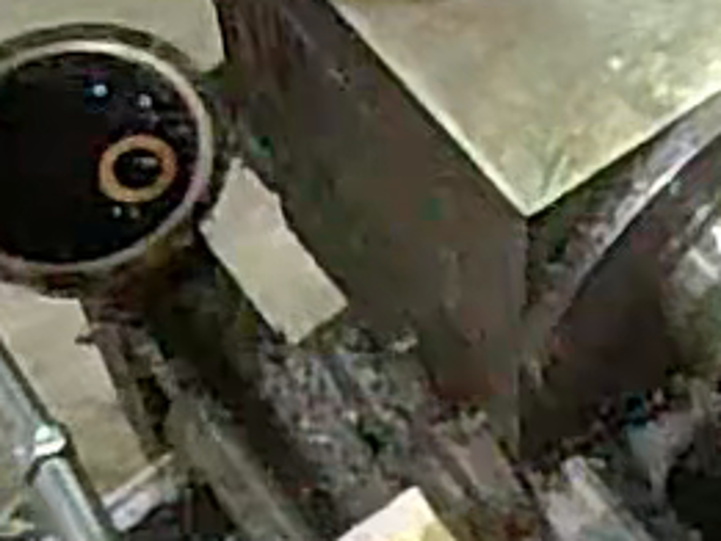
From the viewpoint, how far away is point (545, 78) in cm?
46.4

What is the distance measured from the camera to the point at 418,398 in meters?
0.598

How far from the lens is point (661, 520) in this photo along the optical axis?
582 mm

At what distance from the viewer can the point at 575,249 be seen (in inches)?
18.65

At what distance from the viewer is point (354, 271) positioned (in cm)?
65.6

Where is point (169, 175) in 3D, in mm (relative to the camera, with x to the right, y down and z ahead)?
(-87, -44, 788)

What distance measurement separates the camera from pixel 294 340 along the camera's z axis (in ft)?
2.492

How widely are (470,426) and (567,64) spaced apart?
0.168 metres

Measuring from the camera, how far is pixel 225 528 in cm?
78.3

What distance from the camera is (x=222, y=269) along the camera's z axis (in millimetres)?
787

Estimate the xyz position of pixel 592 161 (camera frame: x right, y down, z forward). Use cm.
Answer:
(6.2, -2.9, 45.1)

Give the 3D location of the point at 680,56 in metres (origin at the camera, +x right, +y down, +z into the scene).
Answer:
(0.088, -0.059, 0.464)

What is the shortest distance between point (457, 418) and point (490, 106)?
0.531ft

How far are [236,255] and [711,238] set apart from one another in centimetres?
32.4

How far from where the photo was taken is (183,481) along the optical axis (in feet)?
2.539
